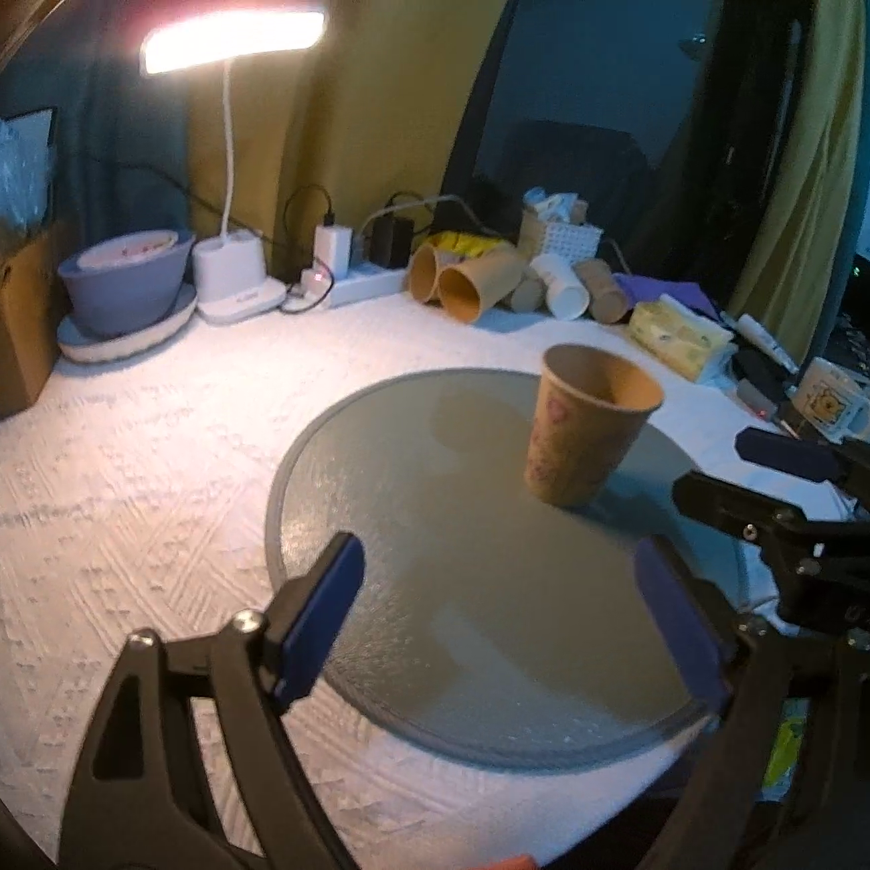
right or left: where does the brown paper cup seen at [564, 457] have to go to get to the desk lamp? left
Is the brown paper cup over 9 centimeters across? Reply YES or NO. NO
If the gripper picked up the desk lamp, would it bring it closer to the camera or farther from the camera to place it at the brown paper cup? closer
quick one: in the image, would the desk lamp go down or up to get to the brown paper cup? down
